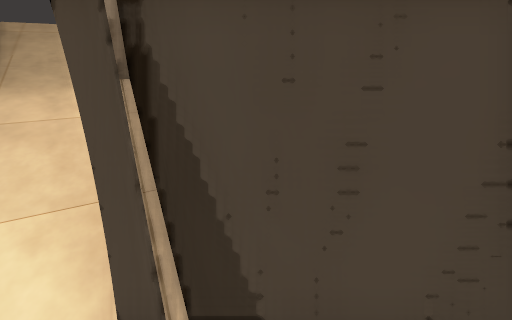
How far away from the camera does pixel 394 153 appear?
0.062m

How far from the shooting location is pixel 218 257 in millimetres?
255

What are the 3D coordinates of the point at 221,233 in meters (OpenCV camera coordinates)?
(-0.031, 0.066, 0.228)

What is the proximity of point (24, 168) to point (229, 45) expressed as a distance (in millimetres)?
1302

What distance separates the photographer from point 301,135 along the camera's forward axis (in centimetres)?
9.5

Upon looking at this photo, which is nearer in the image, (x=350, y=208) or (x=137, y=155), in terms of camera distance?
(x=350, y=208)

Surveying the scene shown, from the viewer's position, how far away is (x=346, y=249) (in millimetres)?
84

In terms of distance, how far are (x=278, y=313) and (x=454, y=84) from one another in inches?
5.60

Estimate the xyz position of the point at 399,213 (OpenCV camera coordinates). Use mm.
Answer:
(37, 14, 64)

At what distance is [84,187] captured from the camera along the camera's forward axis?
1.022 meters

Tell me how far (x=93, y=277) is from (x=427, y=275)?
980 mm

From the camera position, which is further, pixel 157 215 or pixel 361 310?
pixel 157 215

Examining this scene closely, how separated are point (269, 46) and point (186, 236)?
418mm

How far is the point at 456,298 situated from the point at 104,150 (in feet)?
0.241

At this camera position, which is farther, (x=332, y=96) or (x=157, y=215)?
(x=157, y=215)

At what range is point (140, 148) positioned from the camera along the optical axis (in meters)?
1.238

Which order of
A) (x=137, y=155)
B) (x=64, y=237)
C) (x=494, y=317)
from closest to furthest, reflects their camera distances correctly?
(x=494, y=317), (x=64, y=237), (x=137, y=155)

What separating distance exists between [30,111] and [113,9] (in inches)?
27.57

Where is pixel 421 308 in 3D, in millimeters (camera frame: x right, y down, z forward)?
(42, 37, 63)

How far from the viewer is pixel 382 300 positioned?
0.074 m

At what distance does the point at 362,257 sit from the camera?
78mm

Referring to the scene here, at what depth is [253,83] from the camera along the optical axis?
12.2 centimetres

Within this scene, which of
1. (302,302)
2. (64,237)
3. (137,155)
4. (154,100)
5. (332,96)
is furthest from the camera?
(137,155)
